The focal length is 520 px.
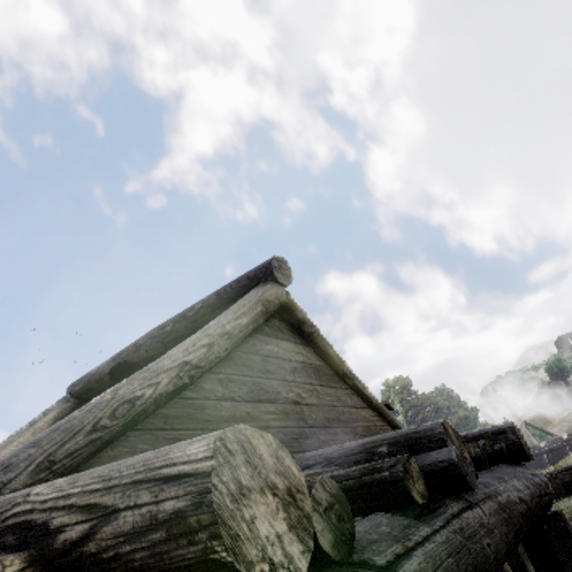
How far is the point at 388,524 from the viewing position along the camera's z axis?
1960mm

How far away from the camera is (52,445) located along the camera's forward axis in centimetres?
347

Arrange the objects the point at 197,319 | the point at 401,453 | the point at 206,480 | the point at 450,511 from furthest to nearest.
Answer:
the point at 197,319 > the point at 401,453 > the point at 450,511 > the point at 206,480

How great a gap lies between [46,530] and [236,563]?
0.68 meters

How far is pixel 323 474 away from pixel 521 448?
9.35 ft

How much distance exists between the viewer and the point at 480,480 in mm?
3413

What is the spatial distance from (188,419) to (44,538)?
3.34 m

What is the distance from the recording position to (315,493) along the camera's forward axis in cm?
153

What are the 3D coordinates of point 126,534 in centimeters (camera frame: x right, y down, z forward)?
(-41, 65, 129)

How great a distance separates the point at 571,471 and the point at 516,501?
109 feet

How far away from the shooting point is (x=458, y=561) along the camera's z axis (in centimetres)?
188

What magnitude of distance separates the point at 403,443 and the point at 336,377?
15.0 feet

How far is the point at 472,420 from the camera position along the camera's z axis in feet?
217

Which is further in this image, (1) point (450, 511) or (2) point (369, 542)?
(1) point (450, 511)

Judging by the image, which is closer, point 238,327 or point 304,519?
point 304,519

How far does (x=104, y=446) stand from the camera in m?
3.83

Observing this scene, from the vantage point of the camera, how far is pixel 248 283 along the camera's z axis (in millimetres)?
7114

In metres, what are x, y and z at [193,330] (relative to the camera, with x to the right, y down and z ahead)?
(-1.38, 0.70, 7.75)

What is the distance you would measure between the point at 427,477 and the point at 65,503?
196 cm

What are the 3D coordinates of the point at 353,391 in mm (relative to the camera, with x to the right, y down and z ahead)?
(1063, 1693, 7979)

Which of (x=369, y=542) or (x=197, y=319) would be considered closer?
(x=369, y=542)

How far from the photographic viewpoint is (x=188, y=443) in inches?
56.0

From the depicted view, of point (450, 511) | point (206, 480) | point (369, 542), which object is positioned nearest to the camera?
point (206, 480)
